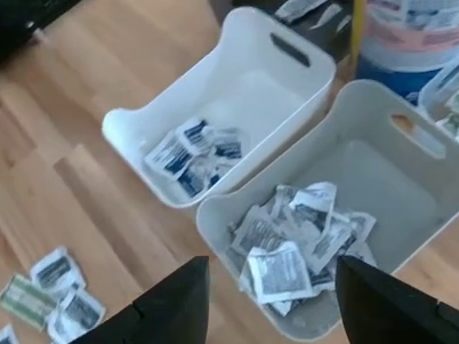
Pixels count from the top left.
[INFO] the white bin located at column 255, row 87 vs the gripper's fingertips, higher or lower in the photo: Higher
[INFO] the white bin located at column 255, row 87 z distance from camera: 42.6 centimeters
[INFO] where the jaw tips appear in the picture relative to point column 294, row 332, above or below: Above
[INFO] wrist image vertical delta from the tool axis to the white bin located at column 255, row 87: Up 3.3 centimeters
